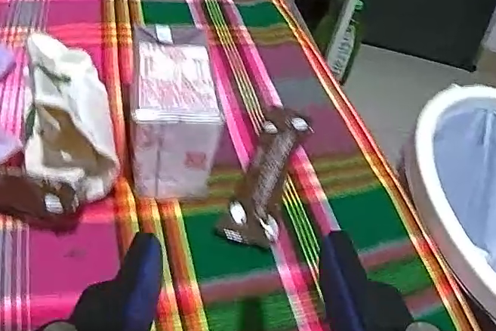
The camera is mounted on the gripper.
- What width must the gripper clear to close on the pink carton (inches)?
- 1.4 inches.
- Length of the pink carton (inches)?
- 3.2 inches.
